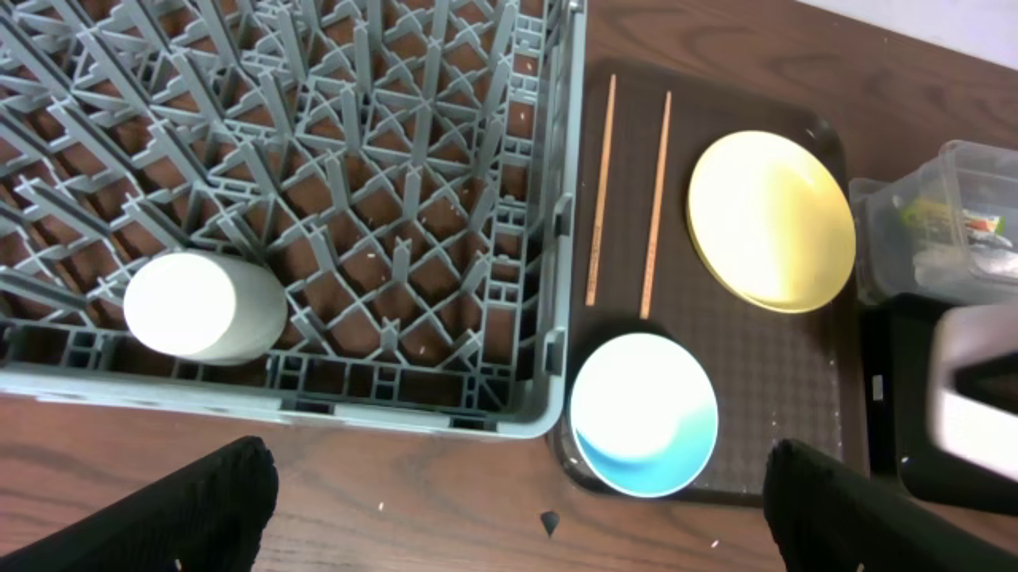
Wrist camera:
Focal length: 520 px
For the wrapper packet, the stationary target, which direction must the white cup be moved horizontally in the image? Answer: right
From the camera's point of view, does the wrapper packet need to move closer or farther to get to the white cup? Answer: closer
Does the white cup come in narrower than 37 millimetres? Answer: no
